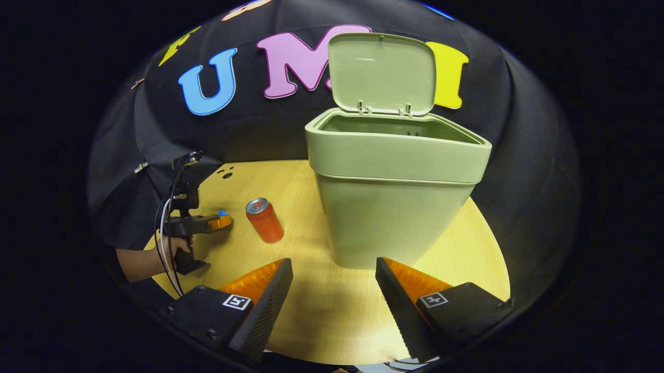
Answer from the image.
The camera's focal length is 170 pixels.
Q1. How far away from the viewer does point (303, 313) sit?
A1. 218 mm

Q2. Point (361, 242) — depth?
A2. 214 mm

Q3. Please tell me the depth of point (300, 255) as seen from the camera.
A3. 337 mm

